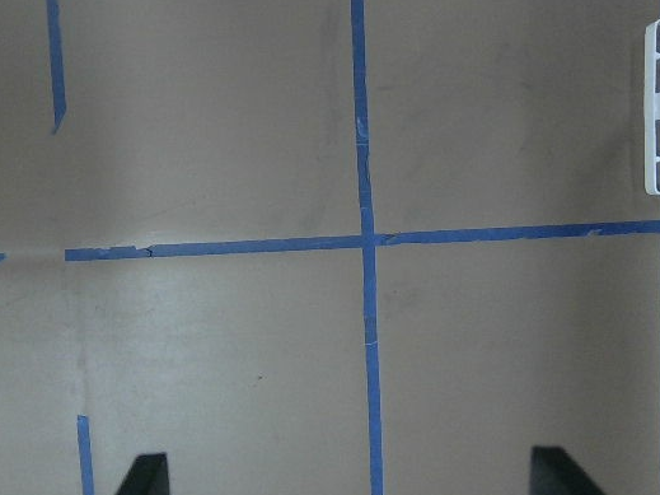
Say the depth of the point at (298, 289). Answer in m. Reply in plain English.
The distance from the camera to the point at (298, 289) is 0.484 meters.
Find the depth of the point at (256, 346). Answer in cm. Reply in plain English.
Looking through the camera, the point at (256, 346) is about 48.9 centimeters away.
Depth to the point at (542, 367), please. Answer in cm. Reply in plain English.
Measured from the camera, the point at (542, 367) is 49.2 centimeters away.
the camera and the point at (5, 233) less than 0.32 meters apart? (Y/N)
N.
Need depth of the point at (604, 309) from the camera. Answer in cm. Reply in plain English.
The point at (604, 309) sits 48.8 centimeters from the camera.
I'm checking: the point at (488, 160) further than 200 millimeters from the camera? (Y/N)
Y.
